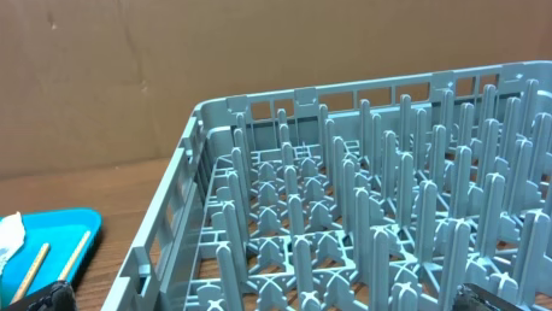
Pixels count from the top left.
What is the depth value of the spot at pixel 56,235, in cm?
Roughly 45.1 centimeters
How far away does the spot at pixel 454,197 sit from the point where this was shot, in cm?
Roughly 38.1 centimeters
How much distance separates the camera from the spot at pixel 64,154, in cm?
Roughly 62.4 centimeters
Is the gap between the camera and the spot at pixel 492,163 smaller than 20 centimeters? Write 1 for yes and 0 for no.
0
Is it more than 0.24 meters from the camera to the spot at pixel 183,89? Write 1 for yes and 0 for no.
1
